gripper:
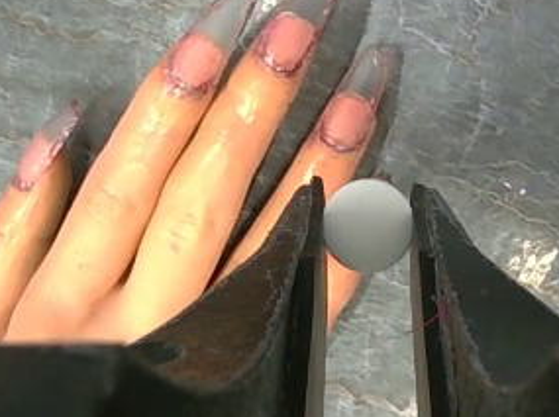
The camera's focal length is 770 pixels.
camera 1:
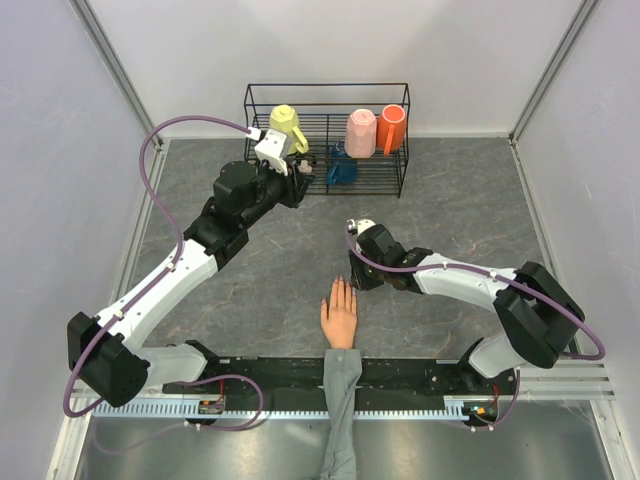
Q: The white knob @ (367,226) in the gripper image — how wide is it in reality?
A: About 0.017 m.
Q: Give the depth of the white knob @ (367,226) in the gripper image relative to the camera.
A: The white knob @ (367,226) in the gripper image sits about 0.140 m away.
